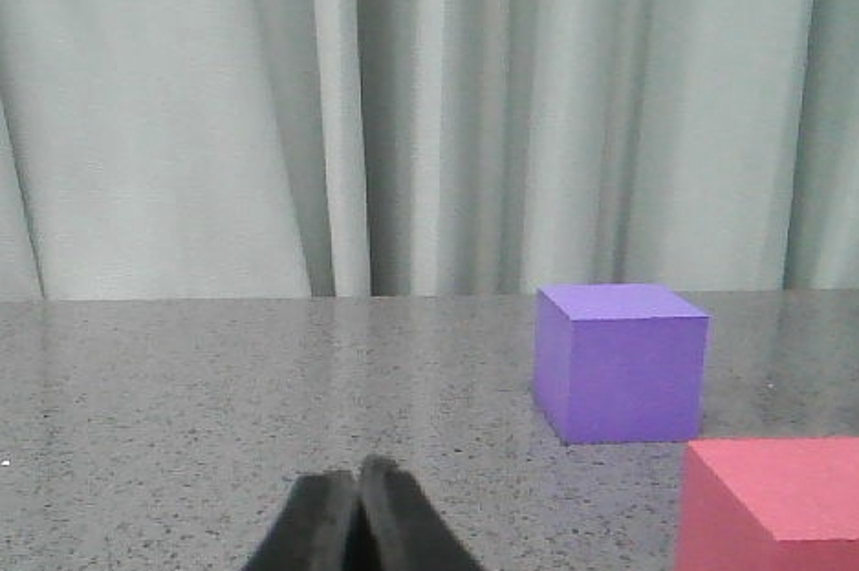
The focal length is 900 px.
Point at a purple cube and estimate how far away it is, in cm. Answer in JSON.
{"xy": [618, 346], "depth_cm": 39.8}
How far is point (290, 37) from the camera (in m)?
0.63
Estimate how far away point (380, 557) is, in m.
0.10
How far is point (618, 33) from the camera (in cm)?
63.8
